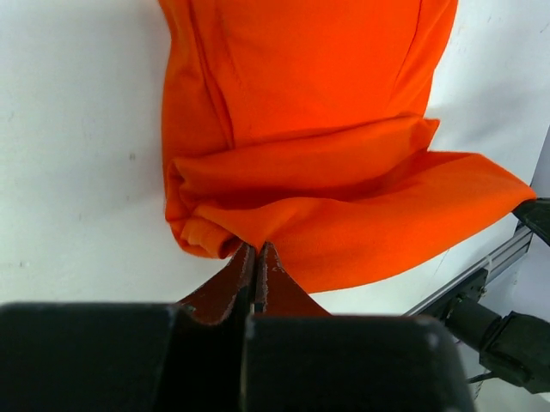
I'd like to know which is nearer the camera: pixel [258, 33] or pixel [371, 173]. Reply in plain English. From the camera's viewpoint, the closer of pixel [258, 33] and pixel [371, 173] is pixel [258, 33].
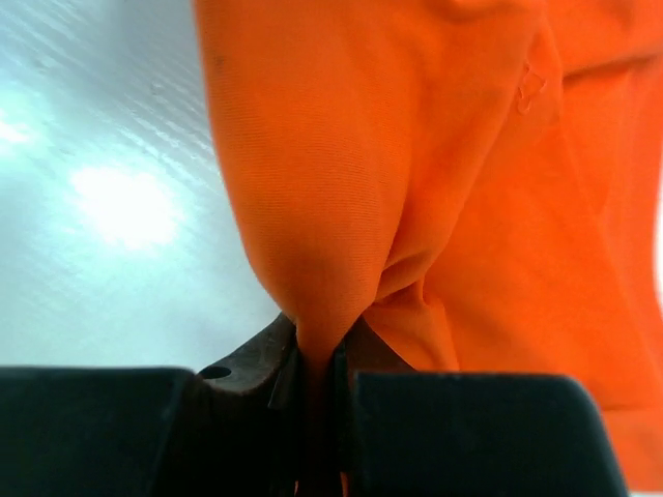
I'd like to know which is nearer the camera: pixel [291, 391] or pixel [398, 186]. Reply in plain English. From the camera's viewpoint, the closer of pixel [291, 391] and pixel [398, 186] is pixel [291, 391].
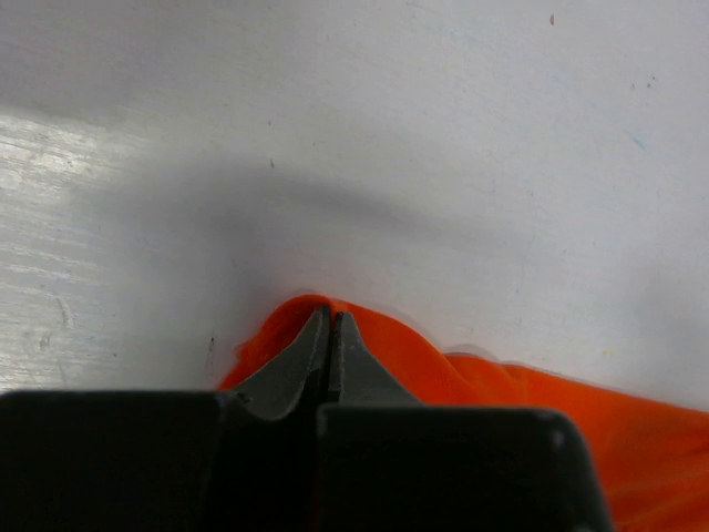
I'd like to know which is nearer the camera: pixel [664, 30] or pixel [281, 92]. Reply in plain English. From the camera's viewpoint, the closer of pixel [664, 30] and pixel [281, 92] is pixel [281, 92].
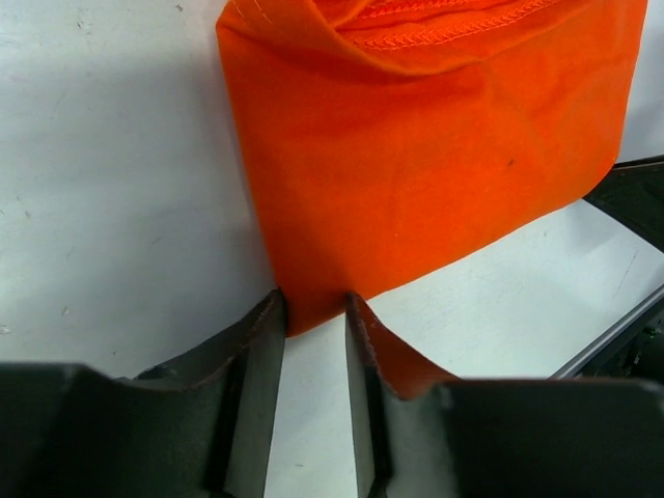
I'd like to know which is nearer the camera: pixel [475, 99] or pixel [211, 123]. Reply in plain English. From the camera's viewpoint, the closer of pixel [475, 99] and pixel [211, 123] is pixel [211, 123].
